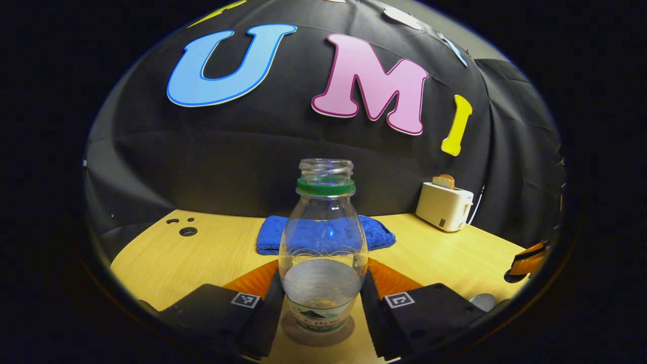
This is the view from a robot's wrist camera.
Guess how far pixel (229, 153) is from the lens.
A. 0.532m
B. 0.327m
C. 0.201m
B. 0.327m

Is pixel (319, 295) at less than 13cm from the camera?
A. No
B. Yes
B. Yes

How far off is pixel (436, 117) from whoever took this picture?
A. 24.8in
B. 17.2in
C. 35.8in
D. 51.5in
B. 17.2in

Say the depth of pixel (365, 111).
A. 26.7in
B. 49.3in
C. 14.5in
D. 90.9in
C. 14.5in

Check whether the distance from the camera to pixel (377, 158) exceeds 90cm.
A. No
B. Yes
A. No

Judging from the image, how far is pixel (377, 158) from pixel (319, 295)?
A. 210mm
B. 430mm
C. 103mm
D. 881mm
B. 430mm

